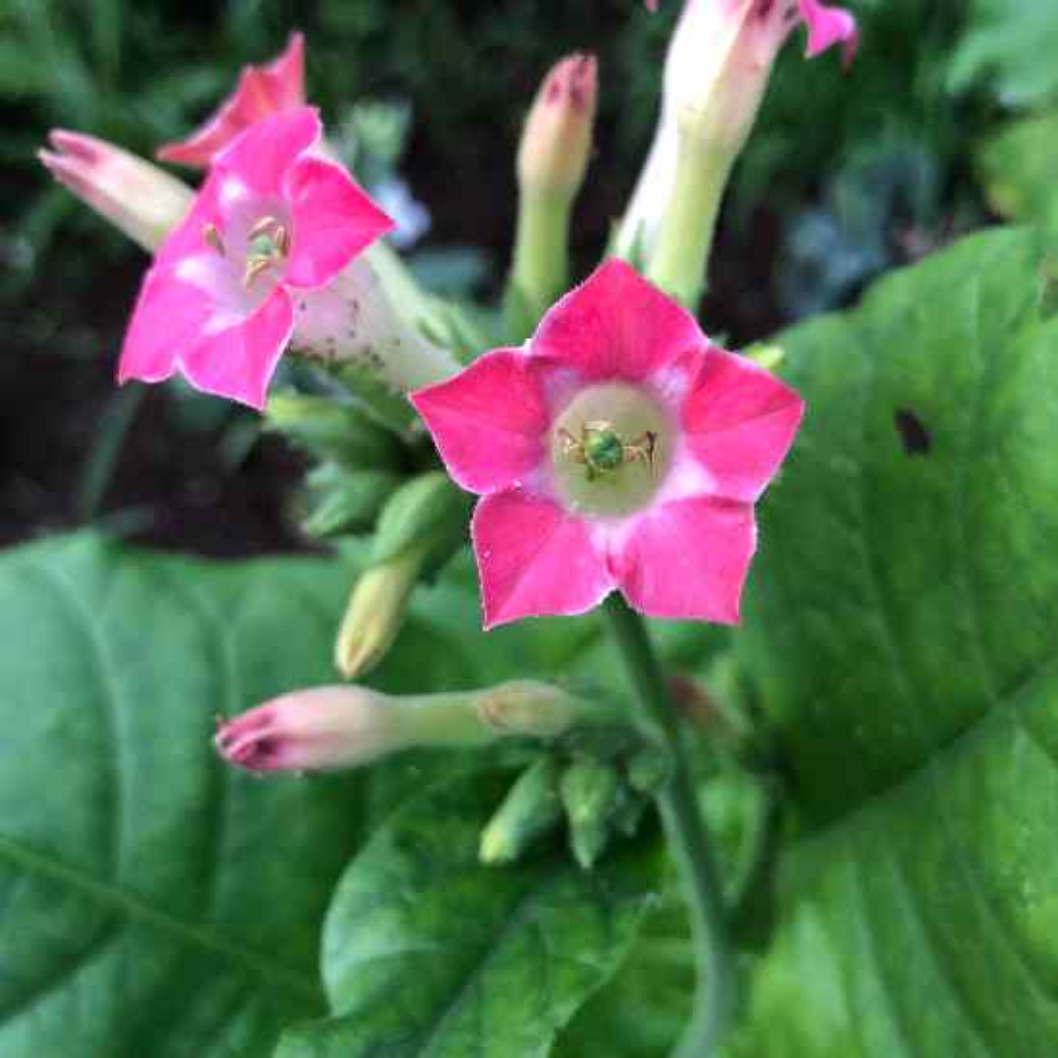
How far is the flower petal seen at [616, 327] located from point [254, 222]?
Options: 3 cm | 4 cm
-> 4 cm
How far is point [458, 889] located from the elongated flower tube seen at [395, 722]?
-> 2 cm.
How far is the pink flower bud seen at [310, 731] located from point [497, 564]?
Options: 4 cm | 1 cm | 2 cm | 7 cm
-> 4 cm
